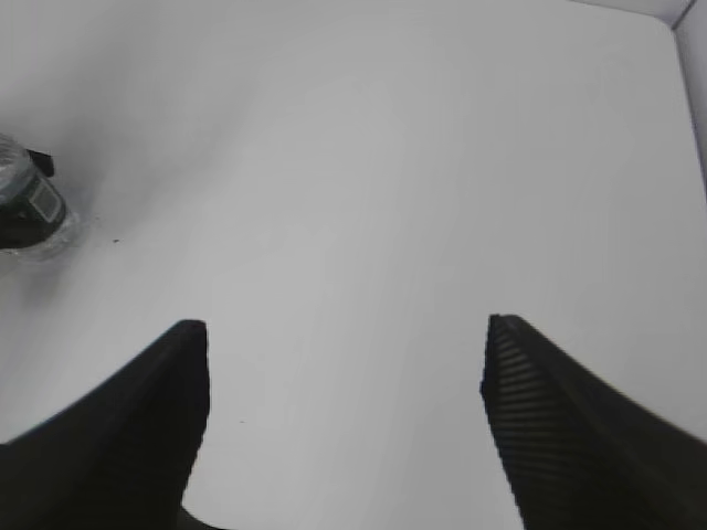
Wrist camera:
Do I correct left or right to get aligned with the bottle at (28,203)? Left.
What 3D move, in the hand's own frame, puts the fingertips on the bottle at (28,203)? Left 22.0 centimetres, then down 5.8 centimetres, then forward 26.5 centimetres.
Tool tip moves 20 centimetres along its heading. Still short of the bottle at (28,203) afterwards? Yes.
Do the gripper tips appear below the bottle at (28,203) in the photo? Yes.
